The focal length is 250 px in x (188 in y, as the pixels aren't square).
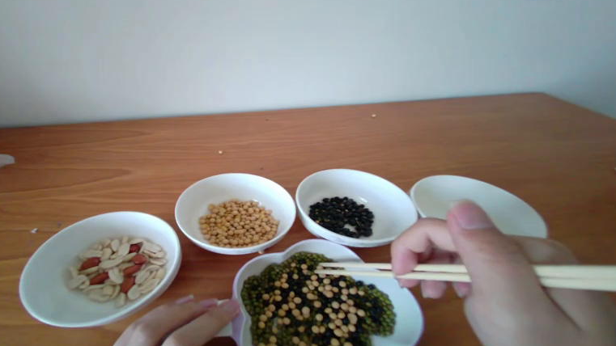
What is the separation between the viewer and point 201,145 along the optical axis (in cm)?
38.5

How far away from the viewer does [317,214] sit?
30.4 cm

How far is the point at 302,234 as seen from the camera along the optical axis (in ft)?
0.912

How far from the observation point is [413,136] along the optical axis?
1.582 ft

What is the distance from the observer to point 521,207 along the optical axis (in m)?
0.308

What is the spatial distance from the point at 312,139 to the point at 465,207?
0.321 metres

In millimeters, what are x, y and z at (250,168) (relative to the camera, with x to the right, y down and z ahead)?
(-85, -10, 364)

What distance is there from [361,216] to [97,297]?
286 mm

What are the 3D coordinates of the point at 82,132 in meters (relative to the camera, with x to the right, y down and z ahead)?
(-0.384, -0.096, 0.359)

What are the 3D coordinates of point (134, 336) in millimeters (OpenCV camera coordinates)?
(-103, 133, 126)

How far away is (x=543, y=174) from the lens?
44.6cm

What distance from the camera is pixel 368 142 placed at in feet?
1.495

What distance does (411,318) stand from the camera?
0.736 ft

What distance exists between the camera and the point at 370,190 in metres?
0.312

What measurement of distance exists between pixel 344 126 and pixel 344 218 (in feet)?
0.822
